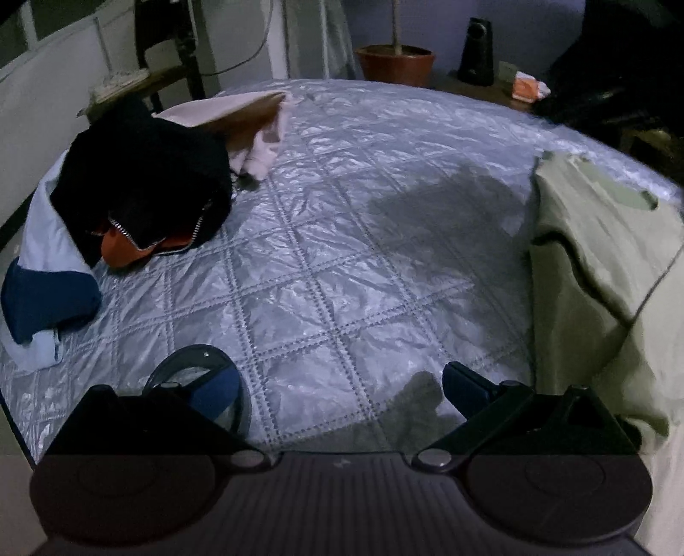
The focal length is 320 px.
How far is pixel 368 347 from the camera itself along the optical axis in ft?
0.588

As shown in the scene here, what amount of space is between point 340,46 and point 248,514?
47.53 inches

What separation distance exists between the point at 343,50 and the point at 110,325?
3.665 ft

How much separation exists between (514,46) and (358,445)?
4.577ft

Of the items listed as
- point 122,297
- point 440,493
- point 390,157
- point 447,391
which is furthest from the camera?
point 390,157

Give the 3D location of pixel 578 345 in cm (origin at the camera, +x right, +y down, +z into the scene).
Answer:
(14.7, 3.3, 15.7)

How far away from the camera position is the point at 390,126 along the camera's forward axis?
1.126 ft

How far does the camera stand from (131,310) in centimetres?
20.6

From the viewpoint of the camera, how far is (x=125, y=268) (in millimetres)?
233

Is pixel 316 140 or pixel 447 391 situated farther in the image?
pixel 316 140

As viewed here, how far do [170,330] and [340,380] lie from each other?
4.67 inches

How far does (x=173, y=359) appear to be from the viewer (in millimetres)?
169

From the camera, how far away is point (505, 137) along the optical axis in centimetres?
32.6

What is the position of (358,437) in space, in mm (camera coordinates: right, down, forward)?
(9, 72, 149)

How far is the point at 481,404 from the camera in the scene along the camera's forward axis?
0.346ft

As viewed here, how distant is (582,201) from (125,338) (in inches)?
15.82

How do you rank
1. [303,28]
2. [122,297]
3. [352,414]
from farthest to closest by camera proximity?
[303,28] → [122,297] → [352,414]

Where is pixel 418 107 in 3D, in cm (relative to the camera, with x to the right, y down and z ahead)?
(10.8, -25.5, 38.0)

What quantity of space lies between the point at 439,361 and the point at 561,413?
0.332ft

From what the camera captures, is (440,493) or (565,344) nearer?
(440,493)

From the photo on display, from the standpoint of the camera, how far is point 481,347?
0.567 ft

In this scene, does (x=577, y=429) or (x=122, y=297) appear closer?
(x=577, y=429)

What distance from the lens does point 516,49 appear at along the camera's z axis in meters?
0.828
